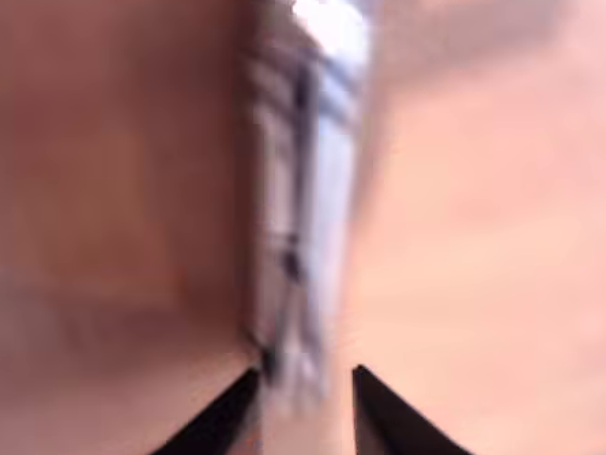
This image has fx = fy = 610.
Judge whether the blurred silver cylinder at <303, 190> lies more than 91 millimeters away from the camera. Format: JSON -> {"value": true}
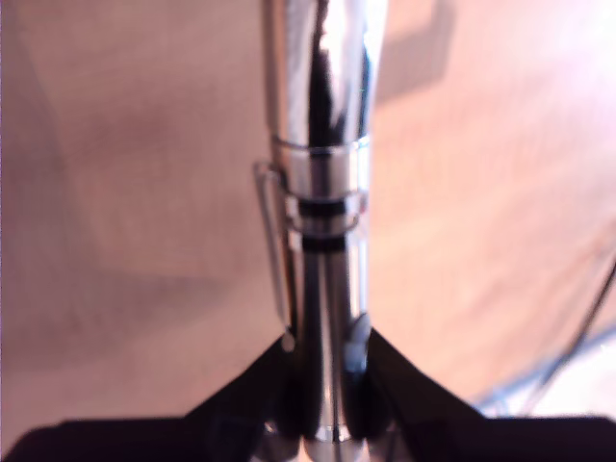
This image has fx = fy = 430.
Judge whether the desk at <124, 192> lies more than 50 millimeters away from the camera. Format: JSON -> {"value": true}
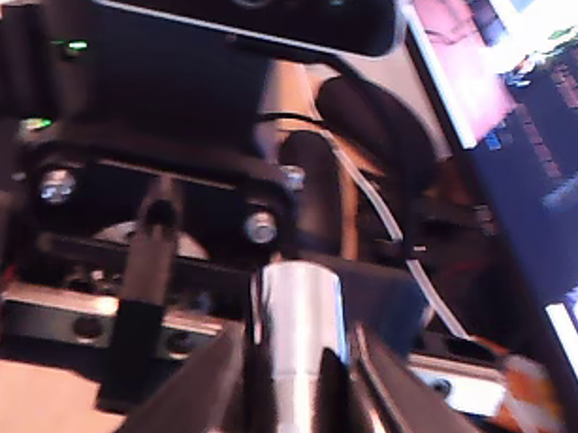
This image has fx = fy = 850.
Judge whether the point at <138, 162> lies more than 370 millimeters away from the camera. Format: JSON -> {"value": false}
